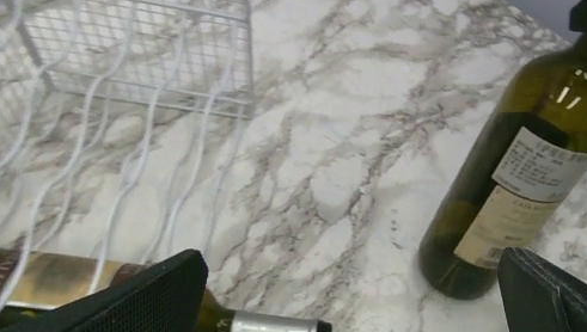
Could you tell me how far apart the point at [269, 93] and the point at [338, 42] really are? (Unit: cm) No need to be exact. about 12 cm
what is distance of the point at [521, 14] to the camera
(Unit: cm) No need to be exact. about 67 cm
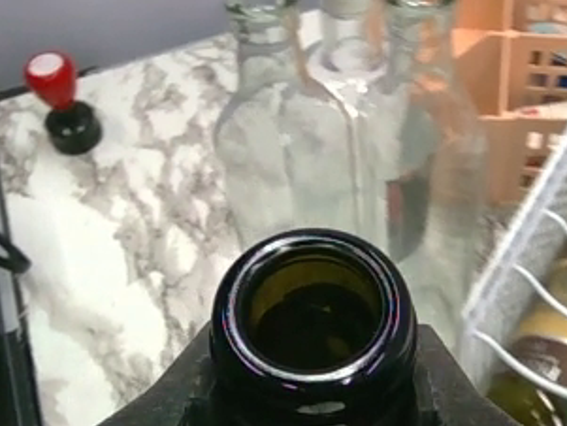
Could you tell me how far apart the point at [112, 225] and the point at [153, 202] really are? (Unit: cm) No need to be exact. about 3 cm
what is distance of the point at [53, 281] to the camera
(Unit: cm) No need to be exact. about 58 cm
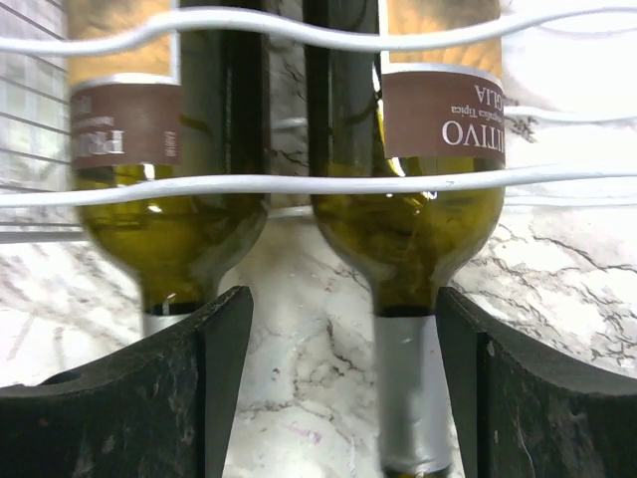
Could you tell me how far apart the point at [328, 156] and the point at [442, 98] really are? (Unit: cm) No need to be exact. about 4 cm
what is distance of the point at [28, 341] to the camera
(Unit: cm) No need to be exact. about 25 cm
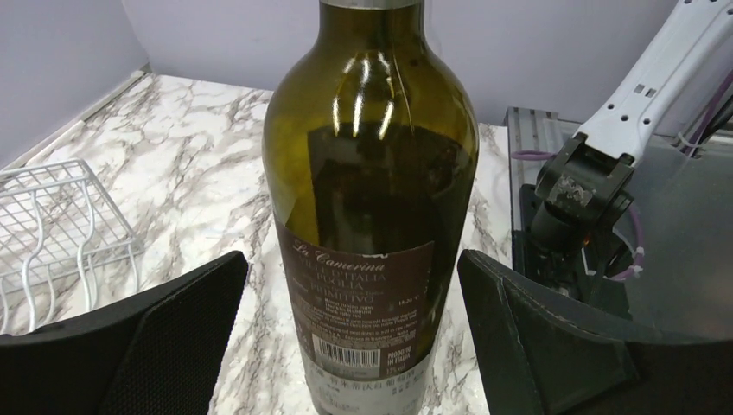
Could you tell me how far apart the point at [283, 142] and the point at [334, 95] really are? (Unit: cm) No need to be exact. about 2 cm
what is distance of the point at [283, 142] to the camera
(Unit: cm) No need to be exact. about 11 cm
